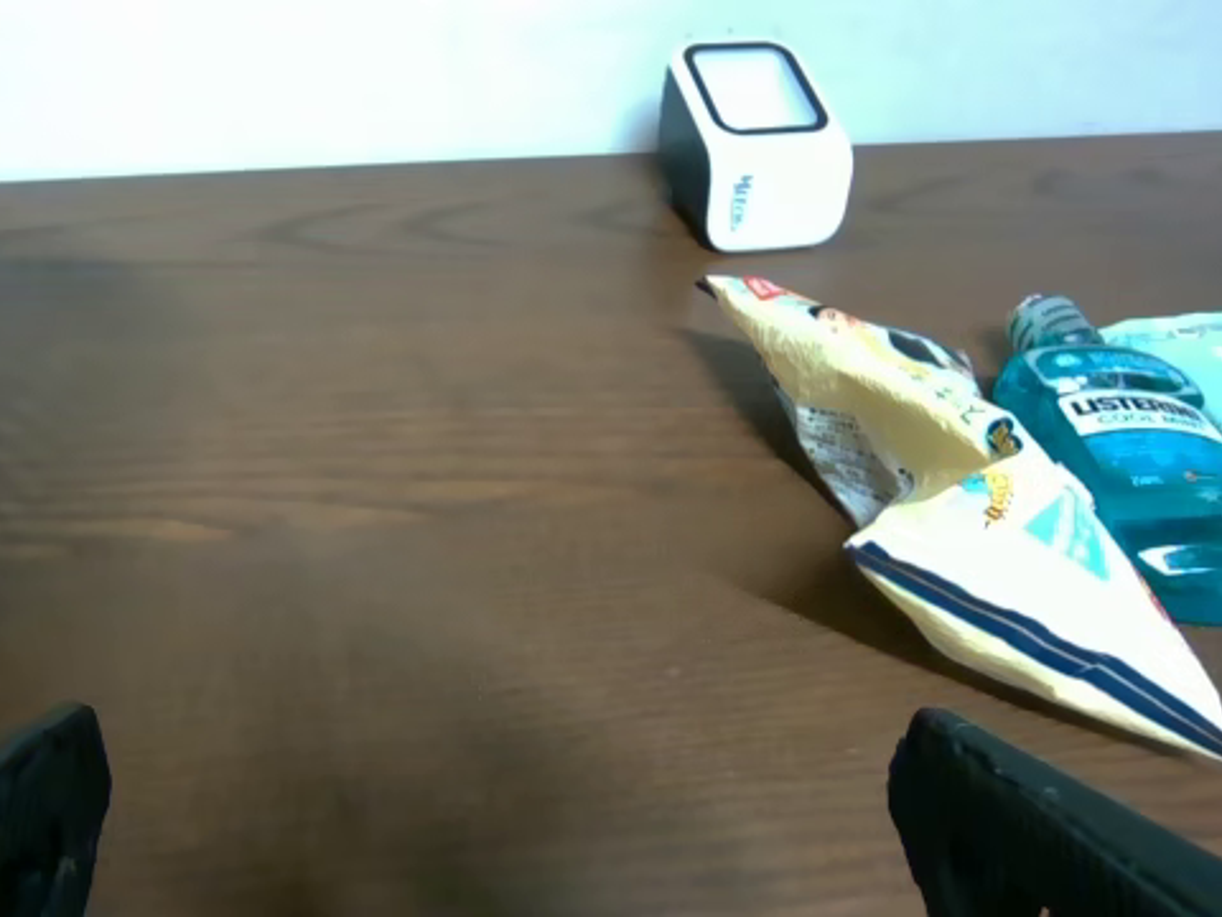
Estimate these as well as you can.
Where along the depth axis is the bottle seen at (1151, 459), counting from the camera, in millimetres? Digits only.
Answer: 302
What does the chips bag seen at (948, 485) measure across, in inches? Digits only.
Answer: 2.5
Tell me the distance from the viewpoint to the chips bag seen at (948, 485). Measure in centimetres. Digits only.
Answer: 25.9
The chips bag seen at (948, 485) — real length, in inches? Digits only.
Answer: 8.8
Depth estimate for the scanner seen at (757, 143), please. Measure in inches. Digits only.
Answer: 17.8
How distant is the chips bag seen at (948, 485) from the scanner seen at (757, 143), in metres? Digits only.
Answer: 0.266
